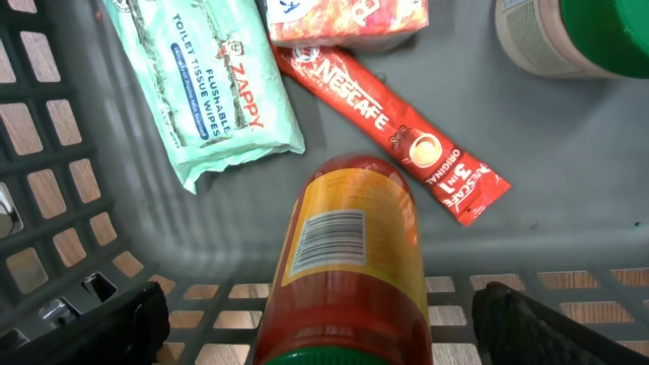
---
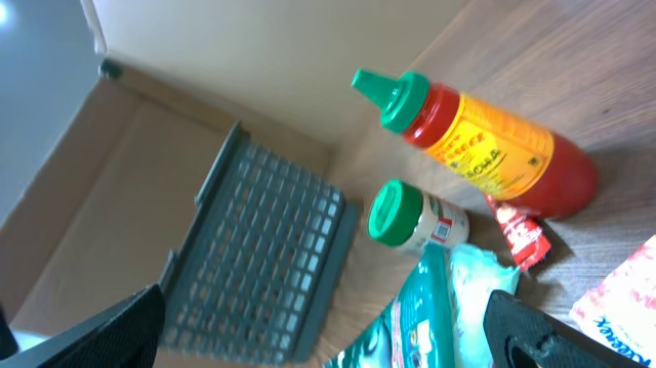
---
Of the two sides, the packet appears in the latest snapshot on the right.
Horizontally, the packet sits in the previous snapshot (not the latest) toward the right.
